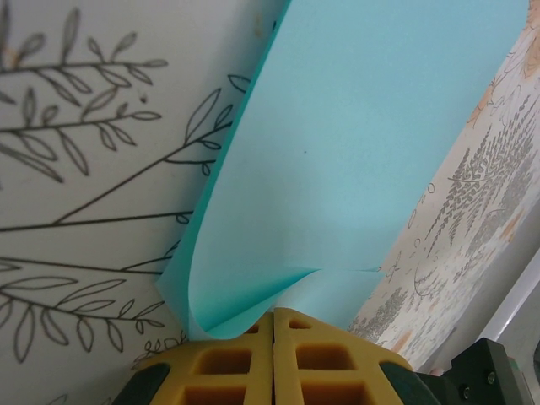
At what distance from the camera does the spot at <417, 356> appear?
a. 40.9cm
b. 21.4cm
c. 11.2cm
a
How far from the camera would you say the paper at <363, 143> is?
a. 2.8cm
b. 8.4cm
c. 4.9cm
b
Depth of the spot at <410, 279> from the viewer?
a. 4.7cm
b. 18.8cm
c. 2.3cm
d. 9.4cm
b
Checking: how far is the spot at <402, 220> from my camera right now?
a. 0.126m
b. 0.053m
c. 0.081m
a
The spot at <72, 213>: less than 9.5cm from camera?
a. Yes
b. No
a
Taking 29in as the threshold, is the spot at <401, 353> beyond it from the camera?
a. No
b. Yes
a
